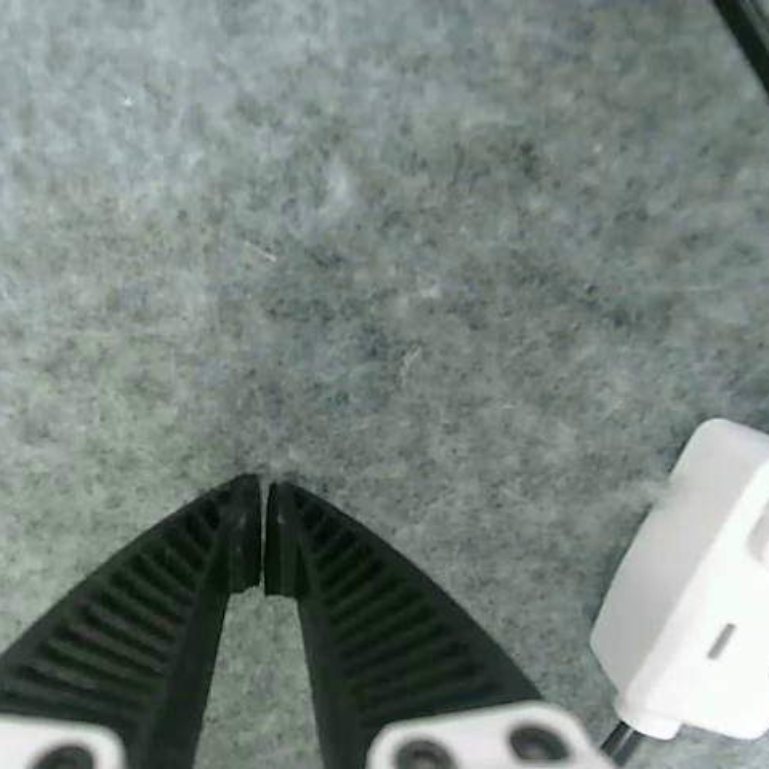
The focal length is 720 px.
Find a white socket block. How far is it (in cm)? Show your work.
Location: (721, 601)
Edges: (703, 423), (703, 728)
Size in pixels = 728 − 423 = 305 px
True size ≈ 5.1 cm
Distance from the camera = focal length × true size / size in pixels = 720 × 5.1 / 305 = 12.0 cm
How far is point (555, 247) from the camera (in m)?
0.116
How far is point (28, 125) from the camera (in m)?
0.107
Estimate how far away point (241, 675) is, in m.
0.137
